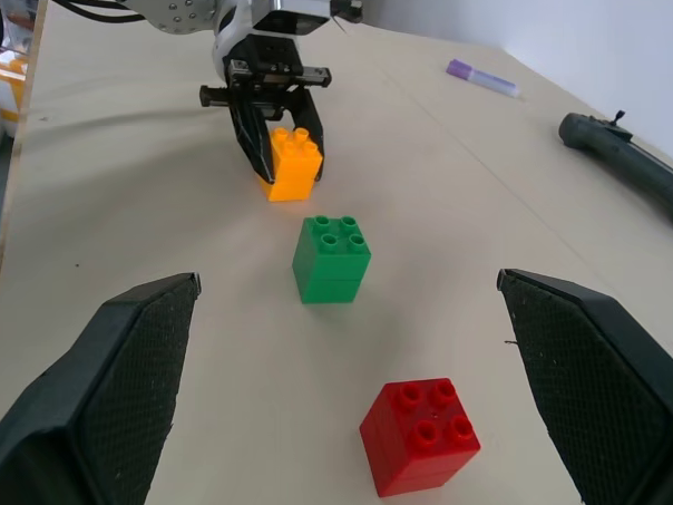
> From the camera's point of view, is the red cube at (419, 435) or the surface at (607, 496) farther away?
the red cube at (419, 435)
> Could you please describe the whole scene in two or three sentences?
A pale tabletop holds a red and a green toy building block, while a second robot gripper at the top holds an orange one. A marker with a purple end and a dark, tube-shaped object lie toward the upper right. Two dark gripper fingers reach in from the lower left and right edges.
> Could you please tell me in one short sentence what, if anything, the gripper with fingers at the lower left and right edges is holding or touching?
It is open and does not appear to be holding or touching anything.
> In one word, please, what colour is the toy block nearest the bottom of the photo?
Red
